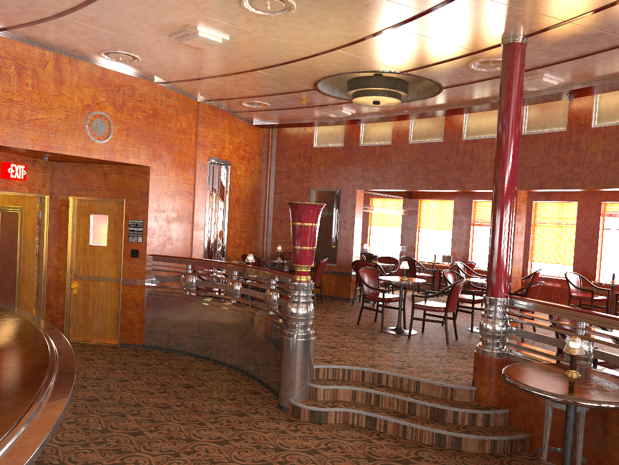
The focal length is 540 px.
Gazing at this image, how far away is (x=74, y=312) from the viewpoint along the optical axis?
7429 mm

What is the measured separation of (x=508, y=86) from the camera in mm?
4825

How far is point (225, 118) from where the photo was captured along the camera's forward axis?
345 inches

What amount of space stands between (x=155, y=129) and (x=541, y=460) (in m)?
5.87

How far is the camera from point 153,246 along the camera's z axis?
24.0 ft

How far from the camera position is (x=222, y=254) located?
9097 mm

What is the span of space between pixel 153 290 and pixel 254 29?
3.84 meters

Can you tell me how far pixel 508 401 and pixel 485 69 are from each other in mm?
3487

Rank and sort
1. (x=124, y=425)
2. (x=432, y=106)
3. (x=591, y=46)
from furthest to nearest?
(x=432, y=106) > (x=591, y=46) > (x=124, y=425)

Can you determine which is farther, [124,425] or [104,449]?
[124,425]

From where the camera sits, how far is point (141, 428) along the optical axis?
459cm

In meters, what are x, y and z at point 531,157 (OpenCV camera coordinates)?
(3.14, -1.16, 7.60)

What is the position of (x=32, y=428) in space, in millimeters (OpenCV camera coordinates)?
(-1051, 713, 2032)

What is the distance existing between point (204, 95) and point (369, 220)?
4.19m

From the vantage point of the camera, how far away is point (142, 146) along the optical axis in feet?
23.1

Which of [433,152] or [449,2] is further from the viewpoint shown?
[433,152]

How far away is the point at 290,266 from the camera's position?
10231mm

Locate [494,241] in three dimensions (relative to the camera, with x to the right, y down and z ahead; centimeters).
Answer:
(169, 2, 490)

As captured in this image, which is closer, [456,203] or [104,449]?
[104,449]

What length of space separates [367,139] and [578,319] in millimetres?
6047

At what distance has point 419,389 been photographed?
202 inches

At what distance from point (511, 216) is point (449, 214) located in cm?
693

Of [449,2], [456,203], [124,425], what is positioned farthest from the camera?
[456,203]
